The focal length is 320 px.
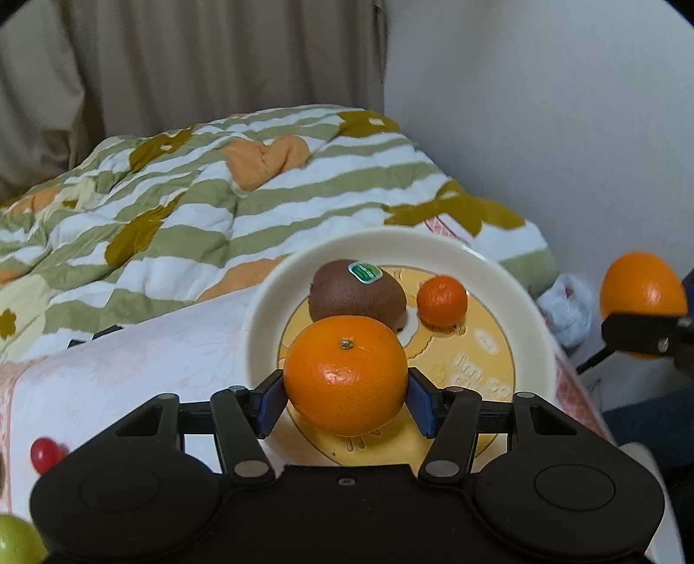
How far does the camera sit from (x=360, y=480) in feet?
0.20

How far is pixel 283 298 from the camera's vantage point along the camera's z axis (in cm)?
21.8

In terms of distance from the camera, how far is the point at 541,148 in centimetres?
55.9

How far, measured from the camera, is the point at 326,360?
4.94 inches

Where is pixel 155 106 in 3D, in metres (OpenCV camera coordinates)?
(-0.725, -0.746, 0.899)

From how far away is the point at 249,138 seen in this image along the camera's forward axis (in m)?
0.80

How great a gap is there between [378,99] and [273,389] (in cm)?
127.2

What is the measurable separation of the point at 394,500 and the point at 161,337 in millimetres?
229

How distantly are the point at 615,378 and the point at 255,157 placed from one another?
970mm

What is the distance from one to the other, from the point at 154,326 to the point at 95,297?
382mm

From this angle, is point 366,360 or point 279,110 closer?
point 366,360

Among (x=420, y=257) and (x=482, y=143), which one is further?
(x=482, y=143)

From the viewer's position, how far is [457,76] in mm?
688

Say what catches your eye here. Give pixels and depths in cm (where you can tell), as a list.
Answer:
- brown kiwi (358,294): 19.4 cm
- cream plate (269,303): 20.8 cm
- small tangerine (441,301): 20.8 cm
- larger orange (642,294)
- red cherry tomato (44,451)
- green fruit (18,540)

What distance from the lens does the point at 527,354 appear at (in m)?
0.20

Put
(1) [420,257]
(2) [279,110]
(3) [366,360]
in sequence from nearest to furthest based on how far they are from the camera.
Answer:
(3) [366,360]
(1) [420,257]
(2) [279,110]

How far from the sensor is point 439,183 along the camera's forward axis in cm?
62.3

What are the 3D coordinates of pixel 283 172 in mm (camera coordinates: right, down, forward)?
(-148, -305, 703)
